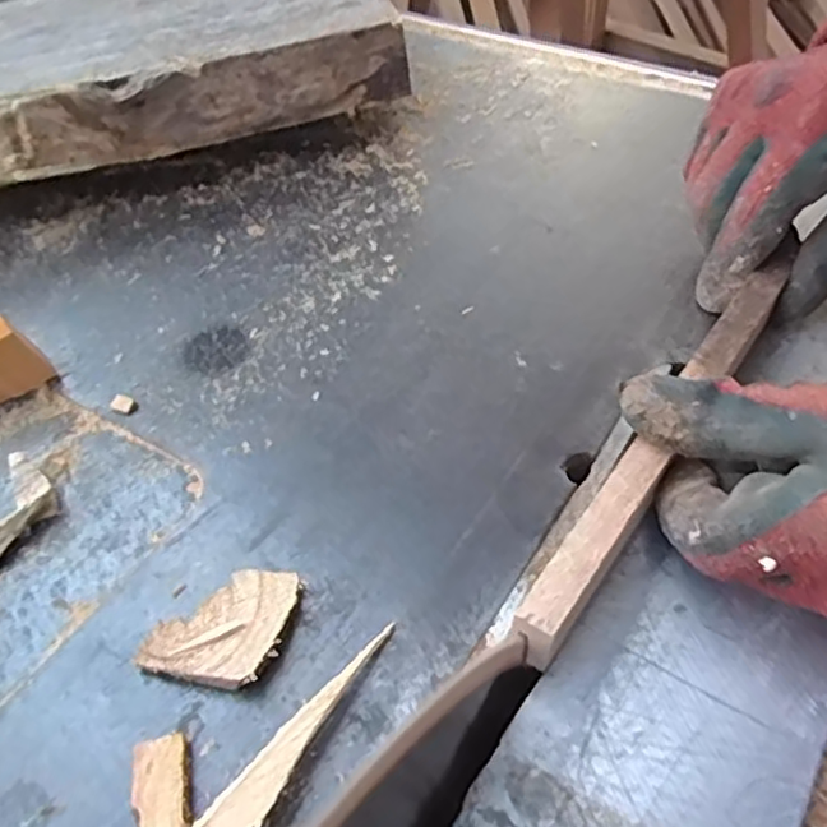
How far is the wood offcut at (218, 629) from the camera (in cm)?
27.7
